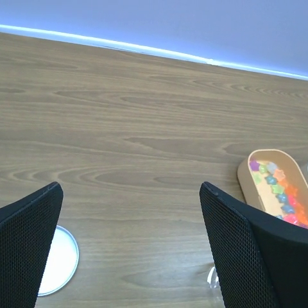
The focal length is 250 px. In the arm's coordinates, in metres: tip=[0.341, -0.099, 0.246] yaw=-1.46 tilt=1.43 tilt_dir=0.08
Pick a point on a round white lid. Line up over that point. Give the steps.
Round white lid: pixel (58, 260)
Going straight down, the gripper lands at: (100, 257)
Gap right in the picture ≈ -0.054 m
Gap up in the picture ≈ -0.005 m
Picture right, in the arm's axes = (cos(yaw), sin(yaw)) = (cos(-1.46), sin(-1.46)) = (0.111, -0.994)
Picture up, in the arm's axes = (-sin(yaw), cos(yaw)) = (0.994, 0.111)
Move = gap right · picture right + gap up · picture up = -0.054 · (0.111, -0.994) + (-0.005) · (0.994, 0.111) = (-0.011, 0.053) m
Goal = tip + move = (0.341, -0.099) + (-0.011, 0.053) = (0.330, -0.046) m
Length of the move = √((-0.011)² + 0.053²) = 0.054 m
Lined up to begin with (within 0.02 m)? 0.054 ≥ 0.02, so no
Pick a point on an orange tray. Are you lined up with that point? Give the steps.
Orange tray: pixel (276, 189)
Going straight down, the gripper lands at: (100, 257)
Gap right in the picture ≈ 0.302 m
Gap up in the picture ≈ 0.122 m
Picture right, in the arm's axes = (cos(yaw), sin(yaw)) = (cos(-1.46), sin(-1.46)) = (0.111, -0.994)
Picture up, in the arm's axes = (-sin(yaw), cos(yaw)) = (0.994, 0.111)
Move = gap right · picture right + gap up · picture up = 0.302 · (0.111, -0.994) + 0.122 · (0.994, 0.111) = (0.155, -0.287) m
Goal = tip + move = (0.341, -0.099) + (0.155, -0.287) = (0.496, -0.386) m
Length of the move = √(0.155² + (-0.287)²) = 0.326 m
Lined up (within 0.02 m)? 0.326 ≥ 0.02, so no
